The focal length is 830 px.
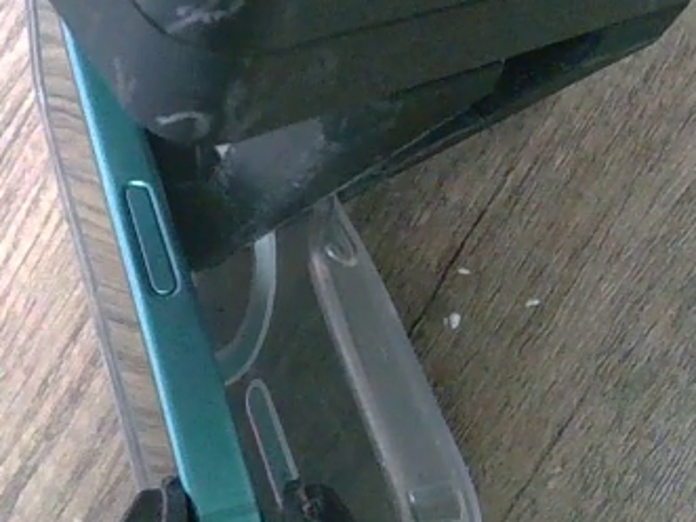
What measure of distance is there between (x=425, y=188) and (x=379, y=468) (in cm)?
5.2

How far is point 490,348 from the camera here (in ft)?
0.481

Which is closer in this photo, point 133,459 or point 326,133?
point 326,133

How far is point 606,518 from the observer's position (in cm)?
13.3

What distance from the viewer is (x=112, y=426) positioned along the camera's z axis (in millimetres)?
175

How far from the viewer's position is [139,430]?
16.9 cm

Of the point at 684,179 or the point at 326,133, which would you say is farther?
the point at 684,179

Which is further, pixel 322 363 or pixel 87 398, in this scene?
pixel 87 398

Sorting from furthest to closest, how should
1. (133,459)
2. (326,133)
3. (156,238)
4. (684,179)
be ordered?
(133,459) → (684,179) → (156,238) → (326,133)

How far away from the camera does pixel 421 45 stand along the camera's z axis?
0.205 feet

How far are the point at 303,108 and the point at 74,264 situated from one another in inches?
5.75

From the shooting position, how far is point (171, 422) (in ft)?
0.290

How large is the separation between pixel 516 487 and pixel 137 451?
76 millimetres

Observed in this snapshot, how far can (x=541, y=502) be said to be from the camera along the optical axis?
13.7 cm

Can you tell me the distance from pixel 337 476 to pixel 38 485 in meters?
0.074

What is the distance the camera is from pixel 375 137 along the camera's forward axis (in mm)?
76

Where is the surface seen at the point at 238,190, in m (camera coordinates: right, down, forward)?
(-0.014, -0.009, 0.100)

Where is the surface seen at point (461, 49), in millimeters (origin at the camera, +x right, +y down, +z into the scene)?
(9, -17, 67)

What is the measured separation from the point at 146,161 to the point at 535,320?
2.95 inches

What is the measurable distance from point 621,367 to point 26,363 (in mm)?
130

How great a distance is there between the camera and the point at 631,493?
13.2 cm

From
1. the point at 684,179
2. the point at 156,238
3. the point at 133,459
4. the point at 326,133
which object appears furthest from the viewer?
the point at 133,459

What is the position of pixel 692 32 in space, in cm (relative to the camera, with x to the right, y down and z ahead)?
(5.8, -3.9, 14.6)
